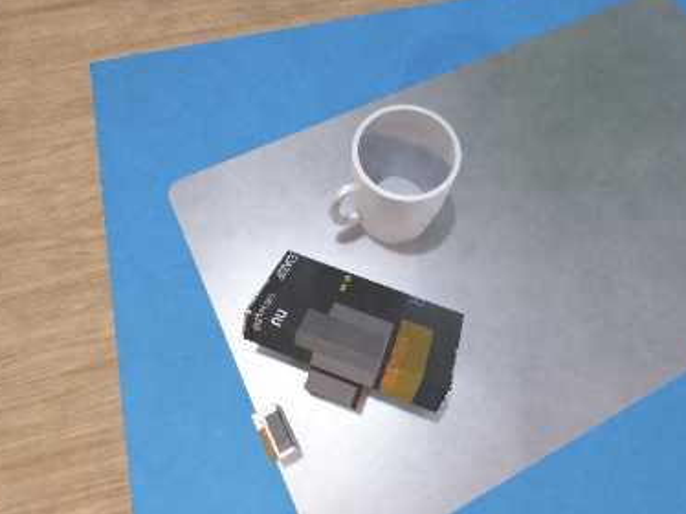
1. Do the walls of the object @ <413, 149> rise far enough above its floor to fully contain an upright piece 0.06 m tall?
yes
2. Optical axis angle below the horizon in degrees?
72°
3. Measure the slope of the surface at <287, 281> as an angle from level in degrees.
34°
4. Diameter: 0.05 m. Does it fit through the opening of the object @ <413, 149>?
yes
